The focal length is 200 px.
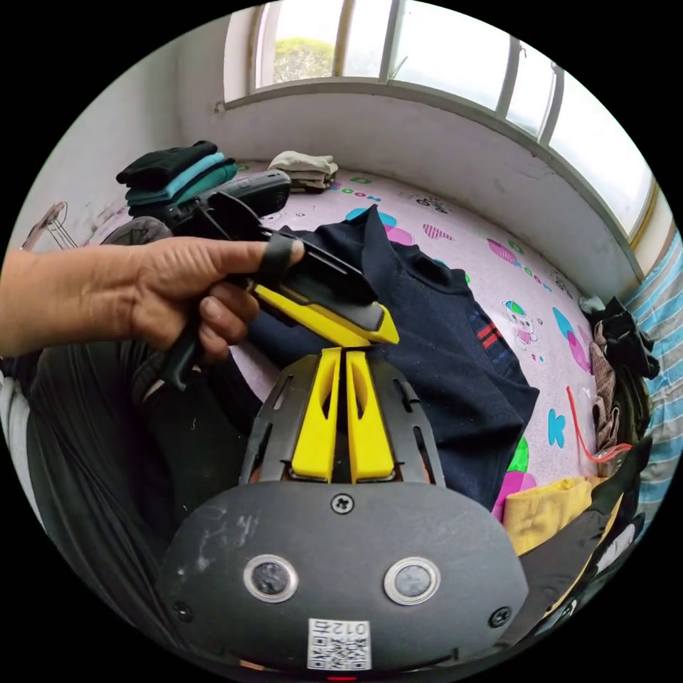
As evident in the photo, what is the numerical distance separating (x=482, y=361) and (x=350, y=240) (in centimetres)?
37.5

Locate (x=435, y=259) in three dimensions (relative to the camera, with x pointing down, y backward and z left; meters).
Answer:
(-0.230, -0.466, -0.243)

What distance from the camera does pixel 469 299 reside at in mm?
393

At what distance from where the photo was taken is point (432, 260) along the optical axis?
1.420 ft

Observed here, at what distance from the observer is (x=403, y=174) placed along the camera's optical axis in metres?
0.760

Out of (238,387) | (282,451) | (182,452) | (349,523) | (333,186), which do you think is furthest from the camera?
(333,186)

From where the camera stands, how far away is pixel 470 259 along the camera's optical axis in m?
0.498

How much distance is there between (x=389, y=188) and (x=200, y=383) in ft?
3.257

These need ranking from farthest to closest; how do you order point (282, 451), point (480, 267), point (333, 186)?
point (333, 186) > point (480, 267) > point (282, 451)

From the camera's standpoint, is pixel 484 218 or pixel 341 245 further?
pixel 484 218

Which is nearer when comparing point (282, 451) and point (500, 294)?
point (282, 451)

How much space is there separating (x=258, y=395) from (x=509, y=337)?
52.0cm

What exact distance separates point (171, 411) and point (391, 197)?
0.914 meters

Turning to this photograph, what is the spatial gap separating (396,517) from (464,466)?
0.254 metres

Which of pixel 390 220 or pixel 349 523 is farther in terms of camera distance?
pixel 390 220

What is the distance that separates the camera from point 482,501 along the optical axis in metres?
0.181

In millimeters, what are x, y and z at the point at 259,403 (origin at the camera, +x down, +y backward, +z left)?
(73, -239, 110)

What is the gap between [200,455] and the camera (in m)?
0.146

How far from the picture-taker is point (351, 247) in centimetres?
39.5

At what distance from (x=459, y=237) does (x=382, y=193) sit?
37.1cm

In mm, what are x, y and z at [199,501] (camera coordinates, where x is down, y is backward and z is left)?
(144, -121, 134)

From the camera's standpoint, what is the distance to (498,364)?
32.0cm

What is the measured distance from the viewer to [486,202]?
26.42 inches
